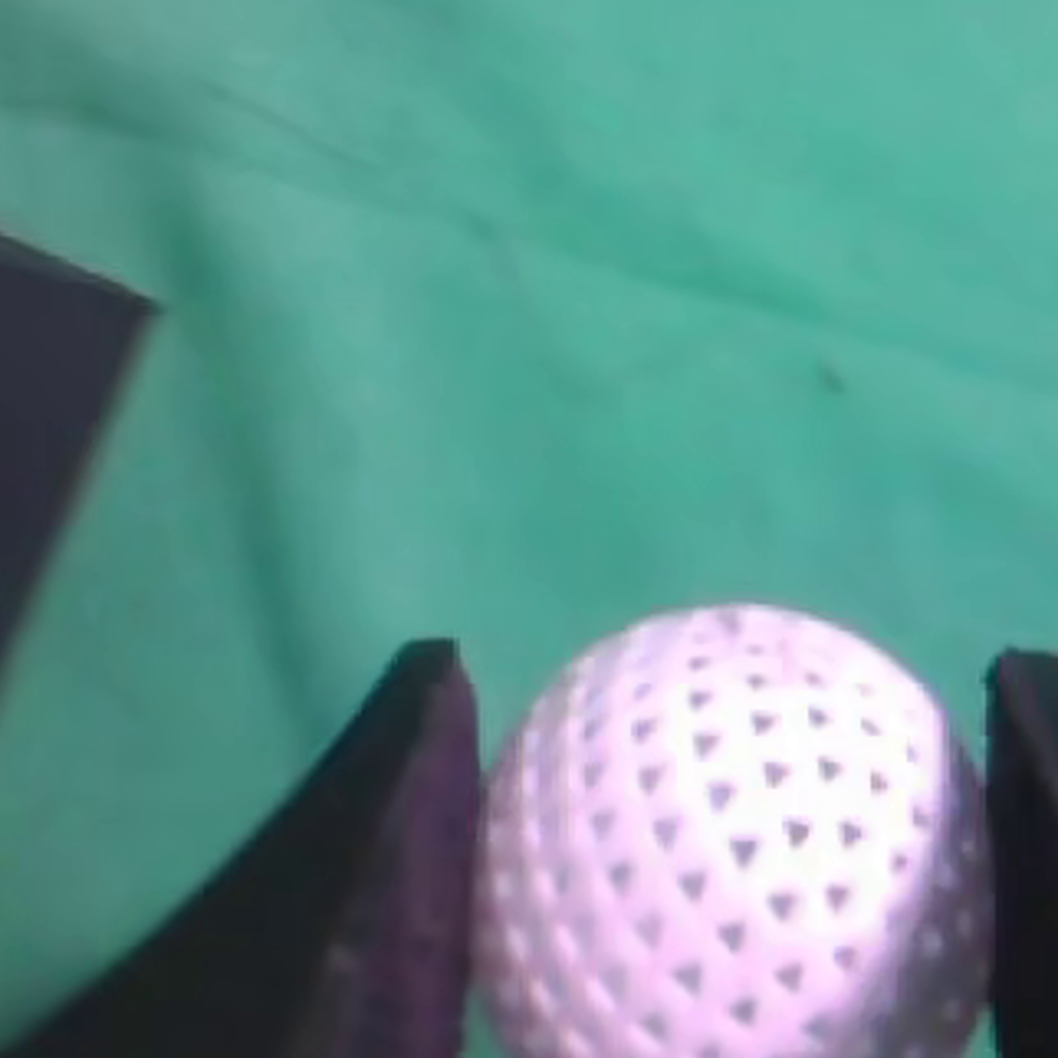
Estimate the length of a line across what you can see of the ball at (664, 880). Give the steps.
Real span ≈ 3.3 cm
Endpoints: (481, 880), (987, 880)
Apparent span = 987 - 481 = 506 px
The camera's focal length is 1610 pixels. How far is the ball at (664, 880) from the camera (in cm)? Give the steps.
Distance from the camera = focal length * real span / apparent span = 1610 * 3.3 / 506 = 10.5 cm
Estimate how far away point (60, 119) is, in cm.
25.3
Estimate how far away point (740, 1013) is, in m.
0.10
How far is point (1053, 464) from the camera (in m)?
0.25
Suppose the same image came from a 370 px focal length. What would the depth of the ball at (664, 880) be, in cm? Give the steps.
Distance from the camera = focal length * real span / apparent span = 370 * 3.3 / 506 = 2.4 cm
